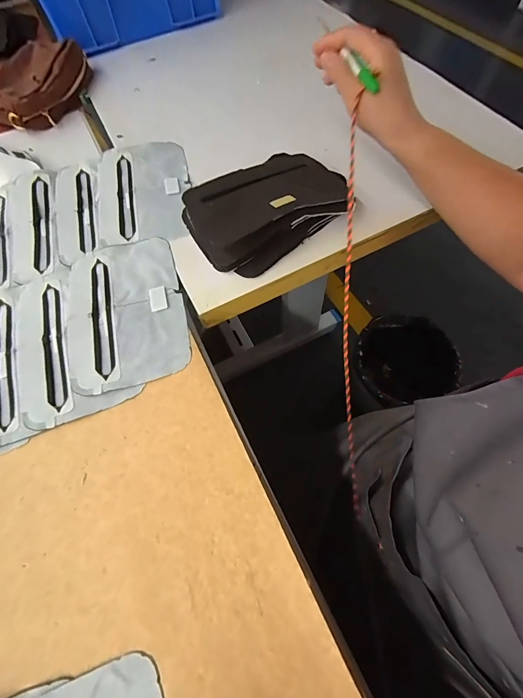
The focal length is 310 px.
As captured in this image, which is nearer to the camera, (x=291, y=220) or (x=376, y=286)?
(x=291, y=220)

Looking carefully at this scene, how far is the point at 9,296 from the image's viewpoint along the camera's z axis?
38.2 cm

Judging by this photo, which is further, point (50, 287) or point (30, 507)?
point (50, 287)

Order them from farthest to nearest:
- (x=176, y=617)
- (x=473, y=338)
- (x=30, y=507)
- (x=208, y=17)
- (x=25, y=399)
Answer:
(x=473, y=338) > (x=208, y=17) > (x=25, y=399) > (x=30, y=507) > (x=176, y=617)

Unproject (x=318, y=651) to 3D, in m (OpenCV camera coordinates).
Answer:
(0.041, 0.221, 0.228)

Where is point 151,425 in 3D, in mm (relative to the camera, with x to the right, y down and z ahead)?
(-109, 76, 309)

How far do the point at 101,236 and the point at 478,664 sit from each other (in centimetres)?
59.9

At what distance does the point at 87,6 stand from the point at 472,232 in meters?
0.771

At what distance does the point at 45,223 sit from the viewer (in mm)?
429

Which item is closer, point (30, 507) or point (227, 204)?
point (30, 507)

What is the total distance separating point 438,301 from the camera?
934mm

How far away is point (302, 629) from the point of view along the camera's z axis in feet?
0.768

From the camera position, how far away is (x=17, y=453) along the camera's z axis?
306 mm

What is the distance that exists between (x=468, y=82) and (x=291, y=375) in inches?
89.83

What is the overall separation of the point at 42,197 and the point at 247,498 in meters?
0.487

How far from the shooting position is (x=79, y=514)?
0.280 m

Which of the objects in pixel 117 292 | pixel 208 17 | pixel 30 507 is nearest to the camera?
pixel 30 507

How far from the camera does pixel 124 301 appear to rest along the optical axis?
0.369 m

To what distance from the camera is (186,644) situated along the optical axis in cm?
23.7

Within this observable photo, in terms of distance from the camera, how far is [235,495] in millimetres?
278

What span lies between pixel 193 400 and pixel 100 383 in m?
0.102

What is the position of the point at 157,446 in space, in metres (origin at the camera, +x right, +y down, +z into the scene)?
(-0.100, 0.094, 0.301)

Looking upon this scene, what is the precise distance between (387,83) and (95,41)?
2.106 feet
